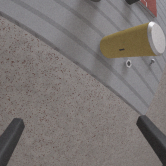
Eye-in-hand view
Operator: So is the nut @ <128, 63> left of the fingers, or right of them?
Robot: right
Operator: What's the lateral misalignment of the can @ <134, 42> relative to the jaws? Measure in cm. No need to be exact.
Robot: right: 9 centimetres
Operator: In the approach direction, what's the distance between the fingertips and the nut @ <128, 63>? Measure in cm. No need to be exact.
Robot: 20 centimetres
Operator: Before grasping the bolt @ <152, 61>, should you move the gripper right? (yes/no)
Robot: yes
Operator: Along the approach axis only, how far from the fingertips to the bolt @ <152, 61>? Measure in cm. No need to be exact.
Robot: 24 centimetres
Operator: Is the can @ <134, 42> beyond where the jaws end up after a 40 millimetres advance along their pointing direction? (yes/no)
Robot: yes
